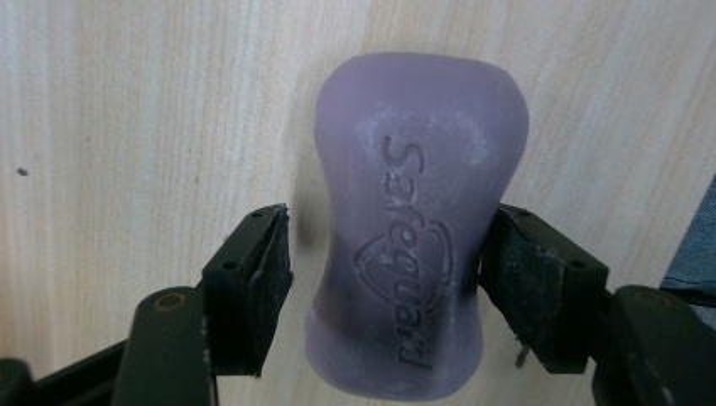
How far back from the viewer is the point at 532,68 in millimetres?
102

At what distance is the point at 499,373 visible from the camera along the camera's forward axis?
0.421ft

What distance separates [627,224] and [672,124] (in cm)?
3.1

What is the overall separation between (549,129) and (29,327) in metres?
0.187

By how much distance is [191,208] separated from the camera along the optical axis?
0.383 feet

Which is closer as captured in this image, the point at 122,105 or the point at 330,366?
the point at 330,366

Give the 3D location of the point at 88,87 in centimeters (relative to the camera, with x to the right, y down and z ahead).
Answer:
(-8.0, -3.4, 10.7)

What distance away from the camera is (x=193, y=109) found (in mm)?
108

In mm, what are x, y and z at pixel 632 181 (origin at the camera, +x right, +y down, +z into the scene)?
(82, -6, 109)

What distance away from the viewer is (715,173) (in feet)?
0.354

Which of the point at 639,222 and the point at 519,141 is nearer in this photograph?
the point at 519,141

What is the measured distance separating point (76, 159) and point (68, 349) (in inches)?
2.82

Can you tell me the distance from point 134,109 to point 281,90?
0.147 feet

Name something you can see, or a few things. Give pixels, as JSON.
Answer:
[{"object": "purple soap bar", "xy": [414, 229]}]

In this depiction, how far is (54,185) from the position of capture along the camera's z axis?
0.380 feet

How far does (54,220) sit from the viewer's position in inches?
4.69

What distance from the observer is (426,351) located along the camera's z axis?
8.1 centimetres
